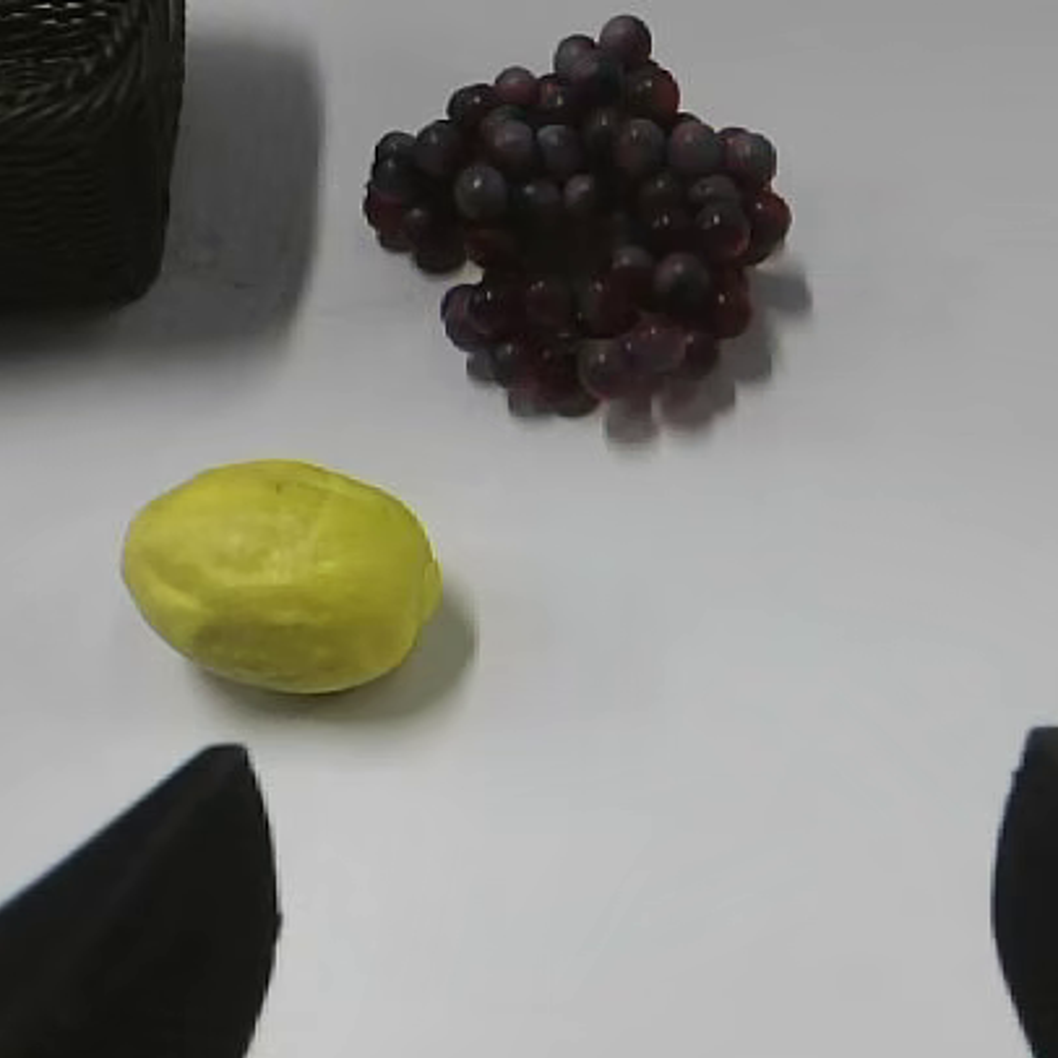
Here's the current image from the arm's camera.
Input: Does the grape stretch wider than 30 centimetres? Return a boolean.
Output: False
